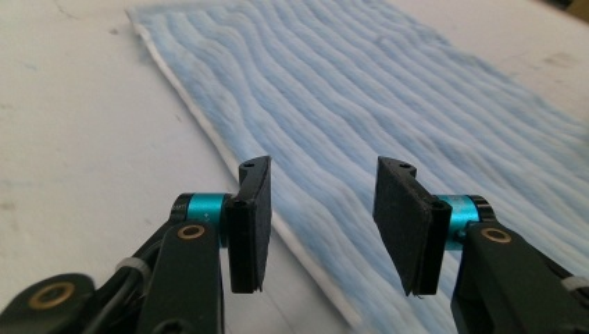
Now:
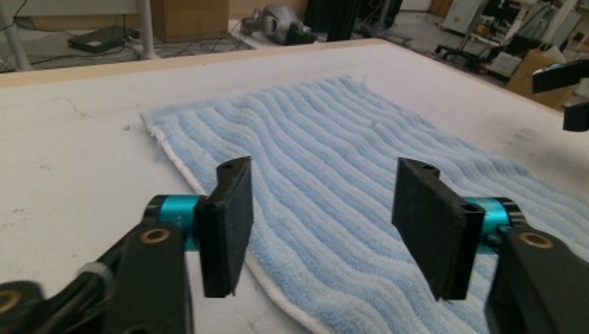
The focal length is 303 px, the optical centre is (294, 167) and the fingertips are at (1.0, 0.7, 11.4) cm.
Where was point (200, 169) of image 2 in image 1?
[181, 70]
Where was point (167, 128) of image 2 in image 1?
[154, 29]
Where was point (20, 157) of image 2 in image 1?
[6, 57]
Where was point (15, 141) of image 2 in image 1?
[1, 40]
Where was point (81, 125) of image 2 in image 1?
[66, 27]
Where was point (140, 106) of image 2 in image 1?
[128, 5]
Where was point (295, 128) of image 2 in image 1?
[291, 37]
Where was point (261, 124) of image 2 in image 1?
[253, 30]
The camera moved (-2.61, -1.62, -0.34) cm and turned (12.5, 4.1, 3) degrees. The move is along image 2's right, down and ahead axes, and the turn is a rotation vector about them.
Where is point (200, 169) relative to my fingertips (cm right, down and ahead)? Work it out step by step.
In image 1: (181, 70)
Lens distortion: small
Corrected for the turn = (181, 70) rotated by (-12.5, -4.1, -3) degrees = (158, 144)
Parallax in x = 158 − 200 = -42 px
Pixels from centre = 158 − 294 = -136 px
Depth = (focal length × move right − pixels from centre × move ahead) ÷ parallax = (303 × (-2.61) − (-136) × (-0.34)) ÷ (-42) = (-790.83 − 46.24) ÷ (-42) = -837.07 ÷ (-42) = 19.9 cm
Right of the camera = (x − centre x) × depth ÷ focal length = (200 − 294) × 19.9 ÷ 303 = -6.2 cm
Down from the camera = (y − centre y) × depth ÷ focal length = (169 − 167) × 19.9 ÷ 303 = 0.1 cm
Offset = (right, down, depth) − fingertips = (-6.2, 0.1, 19.9) − (1.0, 0.7, 11.4) = (-7.2, -0.6, 8.5) cm
If I closed now, would that point be between the fingertips? no
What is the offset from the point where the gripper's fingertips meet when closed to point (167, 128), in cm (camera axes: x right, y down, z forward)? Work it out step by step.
In image 1: (154, 29)
Lens distortion: small
Corrected for the turn = (154, 29) rotated by (-12.5, -4.1, -3) degrees = (132, 107)
Parallax in x = 132 − 167 = -35 px
Pixels from centre = 132 − 294 = -162 px
Depth = (focal length × move right − pixels from centre × move ahead) ÷ parallax = (303 × (-2.61) − (-162) × (-0.34)) ÷ (-35) = (-790.83 − 55.08) ÷ (-35) = -845.91 ÷ (-35) = 24.2 cm
Right of the camera = (x − centre x) × depth ÷ focal length = (167 − 294) × 24.2 ÷ 303 = -10.1 cm
Down from the camera = (y − centre y) × depth ÷ focal length = (128 − 167) × 24.2 ÷ 303 = -3.1 cm
Offset = (right, down, depth) − fingertips = (-10.1, -3.1, 24.2) − (1.0, 0.7, 11.4) = (-11.1, -3.8, 12.8) cm
If I closed now, would that point be between the fingertips? no
